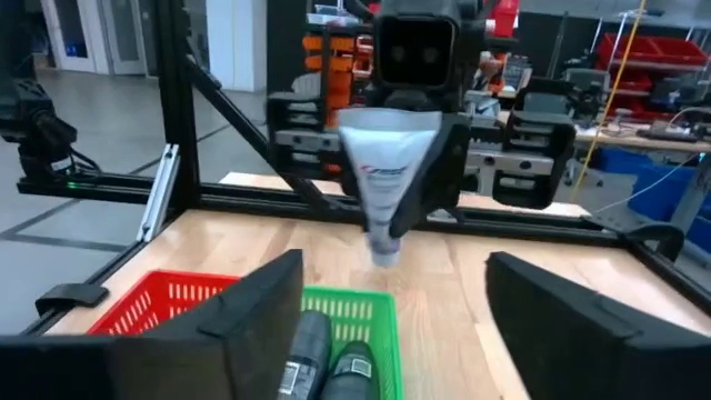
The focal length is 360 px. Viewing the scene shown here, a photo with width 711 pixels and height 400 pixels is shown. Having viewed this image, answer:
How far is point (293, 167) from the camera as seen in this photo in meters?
0.248

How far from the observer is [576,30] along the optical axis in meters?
4.068

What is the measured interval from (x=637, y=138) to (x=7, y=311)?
3190 millimetres

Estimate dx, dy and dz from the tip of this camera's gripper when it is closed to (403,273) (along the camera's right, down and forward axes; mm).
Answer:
(49, 78, 362)

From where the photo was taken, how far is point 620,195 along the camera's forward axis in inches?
128.44

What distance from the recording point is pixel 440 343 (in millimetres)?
363

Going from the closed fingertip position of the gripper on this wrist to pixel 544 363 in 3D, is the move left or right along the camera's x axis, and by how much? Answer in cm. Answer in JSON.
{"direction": "right", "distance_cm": 2.9}

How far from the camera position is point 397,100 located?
0.228 meters

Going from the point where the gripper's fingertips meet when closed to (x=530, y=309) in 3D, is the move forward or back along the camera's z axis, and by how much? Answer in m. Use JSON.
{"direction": "back", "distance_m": 0.030}

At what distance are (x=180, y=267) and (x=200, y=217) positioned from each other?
0.135 m

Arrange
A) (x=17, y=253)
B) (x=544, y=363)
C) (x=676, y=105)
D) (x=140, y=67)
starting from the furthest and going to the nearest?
(x=140, y=67), (x=676, y=105), (x=17, y=253), (x=544, y=363)

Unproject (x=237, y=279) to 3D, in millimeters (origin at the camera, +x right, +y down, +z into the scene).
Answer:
(-116, 75, 342)

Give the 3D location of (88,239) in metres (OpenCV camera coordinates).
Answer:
(-1.461, 0.210, 1.920)

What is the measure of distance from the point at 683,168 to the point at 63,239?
4.013 m

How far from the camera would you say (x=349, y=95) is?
7.795 ft

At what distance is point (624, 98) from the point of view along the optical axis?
12.552ft

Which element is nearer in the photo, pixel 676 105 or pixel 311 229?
pixel 311 229

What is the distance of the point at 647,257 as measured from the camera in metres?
0.551

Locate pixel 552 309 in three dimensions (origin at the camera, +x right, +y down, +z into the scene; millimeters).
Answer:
(39, 22, 72)

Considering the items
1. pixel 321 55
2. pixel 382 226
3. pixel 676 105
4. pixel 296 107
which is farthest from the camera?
pixel 676 105

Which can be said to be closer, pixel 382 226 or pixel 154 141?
pixel 382 226

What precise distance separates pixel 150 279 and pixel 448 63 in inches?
12.43

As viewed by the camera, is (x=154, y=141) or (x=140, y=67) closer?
(x=154, y=141)

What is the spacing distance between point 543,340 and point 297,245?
0.460 meters

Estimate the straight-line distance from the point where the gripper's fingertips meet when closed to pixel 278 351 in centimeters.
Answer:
4.2

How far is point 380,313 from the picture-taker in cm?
33.5

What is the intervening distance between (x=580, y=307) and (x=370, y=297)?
0.923 ft
